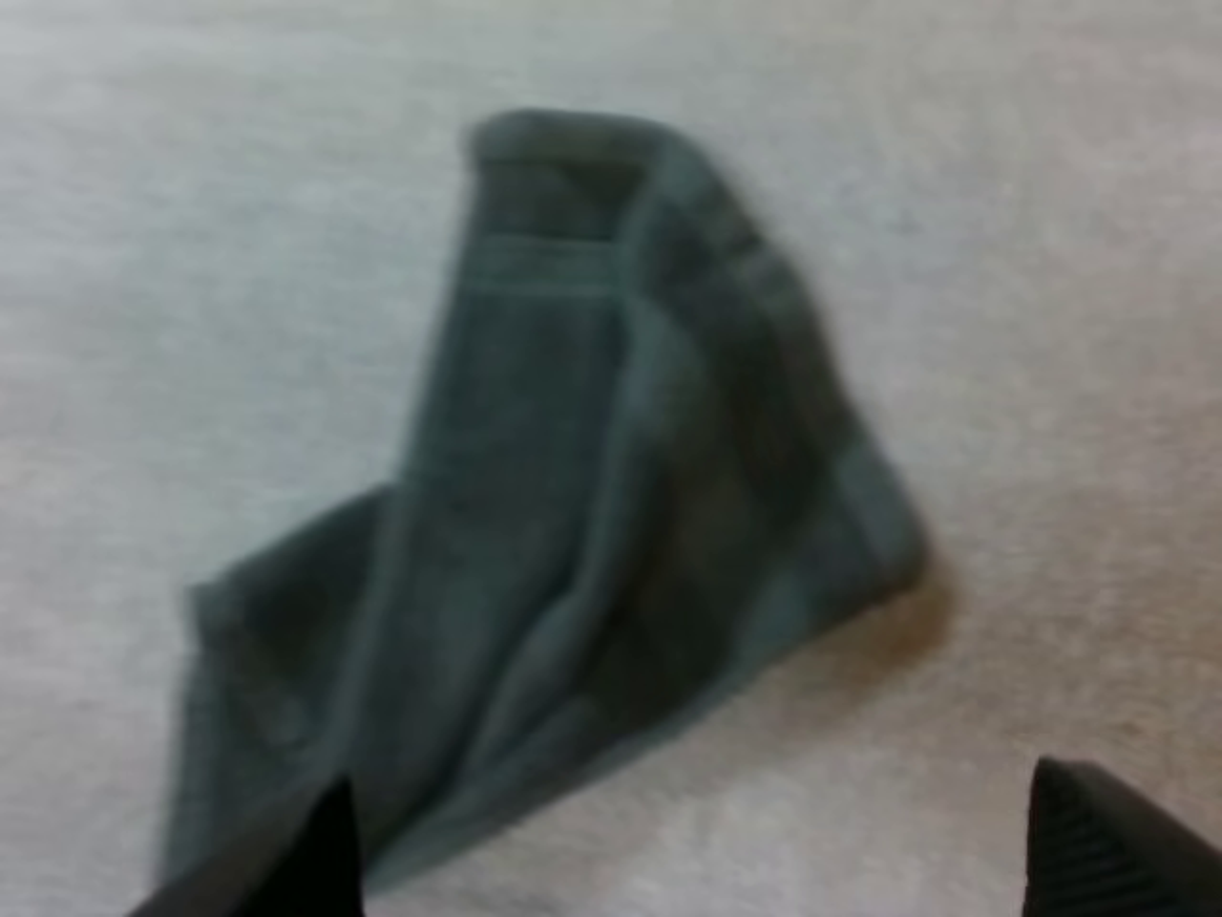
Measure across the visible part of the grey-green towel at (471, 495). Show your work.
Real size ≈ 25.3 cm
Edge pixels: (191, 673), (801, 287)
Size in pixels = √((801 − 191)² + (673 − 287)²) = 722 px
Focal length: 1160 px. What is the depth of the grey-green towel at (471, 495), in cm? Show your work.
Depth = focal length × real size / size in pixels = 1160 × 25.3 / 722 = 40.6 cm
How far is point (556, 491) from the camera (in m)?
0.389
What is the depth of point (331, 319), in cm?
43.8
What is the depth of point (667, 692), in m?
0.381
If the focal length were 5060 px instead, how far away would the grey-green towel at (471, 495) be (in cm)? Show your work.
Depth = focal length × real size / size in pixels = 5060 × 25.3 / 722 = 177.3 cm
